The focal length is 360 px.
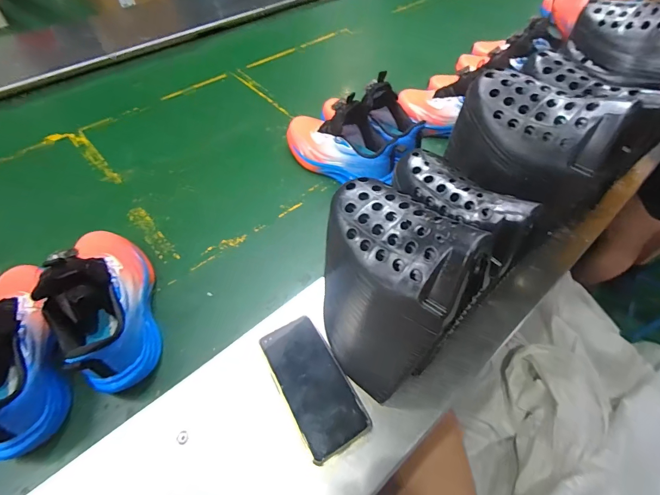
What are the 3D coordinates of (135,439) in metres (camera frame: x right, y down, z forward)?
(-0.214, 0.213, 0.423)

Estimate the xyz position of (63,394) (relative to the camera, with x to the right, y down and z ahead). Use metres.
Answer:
(-0.308, 0.170, 0.447)

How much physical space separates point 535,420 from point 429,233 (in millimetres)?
727

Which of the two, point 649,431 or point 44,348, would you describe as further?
point 649,431

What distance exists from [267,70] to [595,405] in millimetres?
1263

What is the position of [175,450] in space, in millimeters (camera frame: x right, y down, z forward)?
(-168, 223, 416)

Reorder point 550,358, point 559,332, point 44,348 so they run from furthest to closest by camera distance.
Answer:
point 559,332 > point 550,358 > point 44,348

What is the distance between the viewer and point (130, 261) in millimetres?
539

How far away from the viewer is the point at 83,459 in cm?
41.5

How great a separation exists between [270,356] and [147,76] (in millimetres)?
912

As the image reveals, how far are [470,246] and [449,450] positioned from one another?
44.5cm

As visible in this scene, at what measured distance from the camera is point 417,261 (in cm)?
26.4

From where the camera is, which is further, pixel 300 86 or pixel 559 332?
pixel 300 86

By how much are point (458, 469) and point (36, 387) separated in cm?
55.4

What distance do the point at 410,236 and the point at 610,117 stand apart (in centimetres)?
20.5

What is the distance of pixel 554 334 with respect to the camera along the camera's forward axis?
0.87 metres

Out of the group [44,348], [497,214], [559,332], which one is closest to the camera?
[497,214]

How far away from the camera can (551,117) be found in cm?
32.2

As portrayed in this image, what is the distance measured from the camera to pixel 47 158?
2.416 ft

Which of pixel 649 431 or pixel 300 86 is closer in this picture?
pixel 649 431

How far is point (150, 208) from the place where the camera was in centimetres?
64.4

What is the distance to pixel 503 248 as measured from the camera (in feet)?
0.95

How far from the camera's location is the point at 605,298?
48.22 inches
